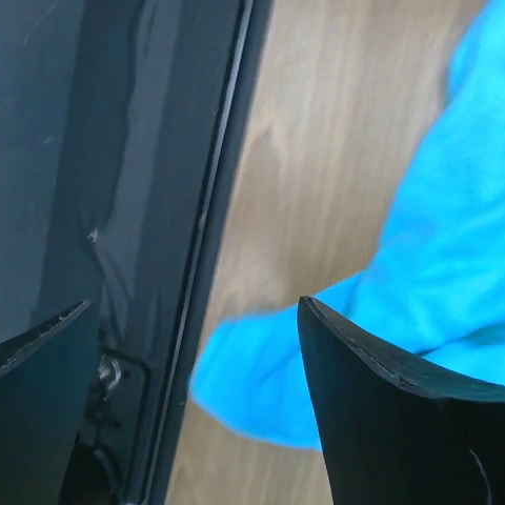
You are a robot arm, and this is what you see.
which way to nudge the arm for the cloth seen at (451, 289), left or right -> Right
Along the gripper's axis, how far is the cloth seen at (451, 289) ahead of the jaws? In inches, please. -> 1.8 in
